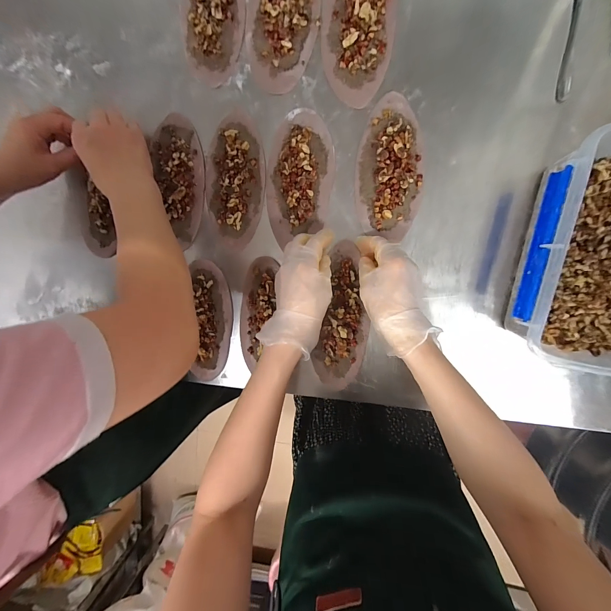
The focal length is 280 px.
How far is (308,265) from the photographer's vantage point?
0.325 meters

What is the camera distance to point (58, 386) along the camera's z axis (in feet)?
0.581

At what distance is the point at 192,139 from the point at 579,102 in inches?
19.80

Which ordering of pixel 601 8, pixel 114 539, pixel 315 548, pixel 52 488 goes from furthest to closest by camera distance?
pixel 114 539 > pixel 315 548 > pixel 601 8 > pixel 52 488

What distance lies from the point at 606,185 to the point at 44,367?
57.2 cm

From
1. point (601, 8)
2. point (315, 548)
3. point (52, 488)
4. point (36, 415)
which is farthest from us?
point (315, 548)

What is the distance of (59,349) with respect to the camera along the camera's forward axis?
187mm

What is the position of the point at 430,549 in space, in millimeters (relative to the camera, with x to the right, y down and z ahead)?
(185, 360, 417)

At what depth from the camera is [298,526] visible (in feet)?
1.640

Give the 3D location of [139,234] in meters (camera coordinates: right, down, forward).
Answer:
(-0.184, -0.079, 0.313)

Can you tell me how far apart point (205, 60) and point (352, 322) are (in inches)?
16.38

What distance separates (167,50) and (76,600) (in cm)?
165.9

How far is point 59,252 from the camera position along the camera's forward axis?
45.7 cm

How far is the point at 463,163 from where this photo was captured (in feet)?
1.236

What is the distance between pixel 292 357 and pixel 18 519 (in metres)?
0.281

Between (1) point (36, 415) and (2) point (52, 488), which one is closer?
(1) point (36, 415)

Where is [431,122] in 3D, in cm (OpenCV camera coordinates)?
(16.6, -24.0, 37.0)

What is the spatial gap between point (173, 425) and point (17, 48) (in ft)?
2.028

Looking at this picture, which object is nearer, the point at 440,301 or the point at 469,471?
the point at 469,471

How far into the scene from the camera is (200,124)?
40.3 cm

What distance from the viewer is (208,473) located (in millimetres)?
314

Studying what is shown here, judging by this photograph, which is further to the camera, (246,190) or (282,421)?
(282,421)

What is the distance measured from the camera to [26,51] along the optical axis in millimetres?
414
